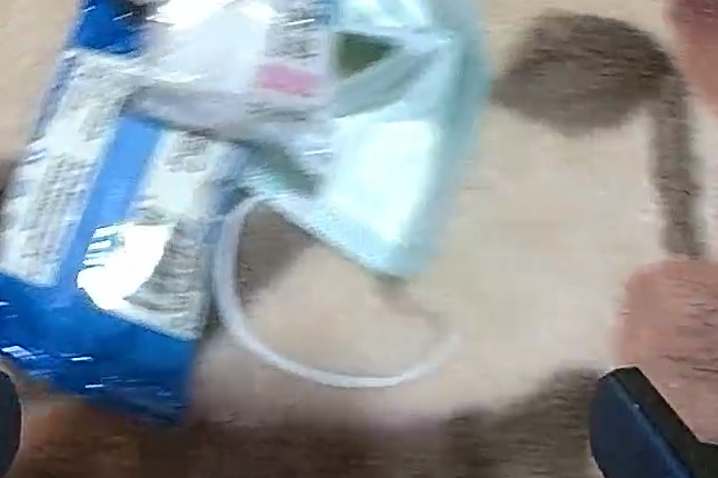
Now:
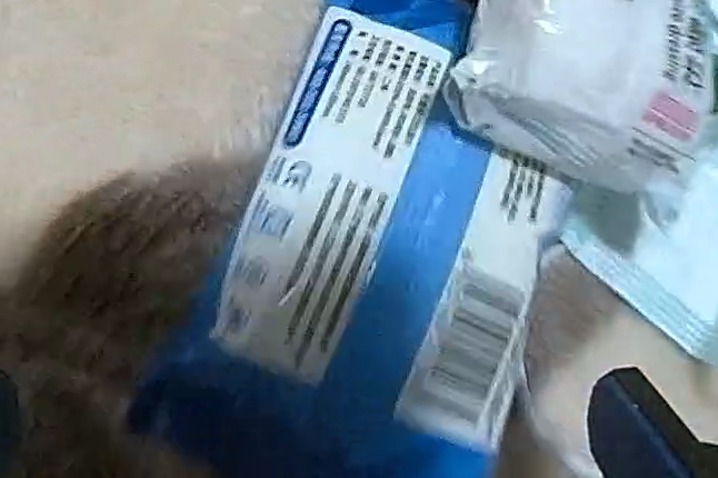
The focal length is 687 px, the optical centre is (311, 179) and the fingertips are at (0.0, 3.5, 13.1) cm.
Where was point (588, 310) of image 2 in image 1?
[286, 245]
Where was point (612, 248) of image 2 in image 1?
[301, 194]
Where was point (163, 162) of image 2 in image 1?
out of view
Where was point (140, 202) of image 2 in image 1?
out of view
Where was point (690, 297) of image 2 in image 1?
[374, 226]
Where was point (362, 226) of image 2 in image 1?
[79, 185]
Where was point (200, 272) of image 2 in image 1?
out of view
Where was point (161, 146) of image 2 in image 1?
out of view
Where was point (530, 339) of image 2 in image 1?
[233, 265]
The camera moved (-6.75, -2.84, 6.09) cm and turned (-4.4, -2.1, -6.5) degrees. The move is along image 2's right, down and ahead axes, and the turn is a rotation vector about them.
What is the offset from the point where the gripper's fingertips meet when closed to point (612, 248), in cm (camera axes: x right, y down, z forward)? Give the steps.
Same point in image 1: (301, 194)
Lens distortion: too large to triangulate
Depth ≈ 15.3 cm
Right of the camera ≈ 7.2 cm
Down from the camera ≈ 1.7 cm
Offset = (right, down, depth) − fingertips = (7.2, 1.7, 15.3) − (0.0, 3.5, 13.1) = (7.2, -1.8, 2.2) cm
Between the fingers? no
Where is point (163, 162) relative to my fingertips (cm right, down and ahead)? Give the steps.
Same point in image 1: out of view, so can't triangulate
Depth ≈ 14.1 cm
Right of the camera = (x − centre x) × depth / focal length = (163 − 311) × 14.1 / 687 = -3.0 cm
Down from the camera = (y − centre y) × depth / focal length = (162 − 179) × 14.1 / 687 = -0.3 cm
Offset = (right, down, depth) − fingertips = (-3.0, -0.3, 14.1) − (0.0, 3.5, 13.1) = (-3.0, -3.8, 1.0) cm
Between the fingers? no
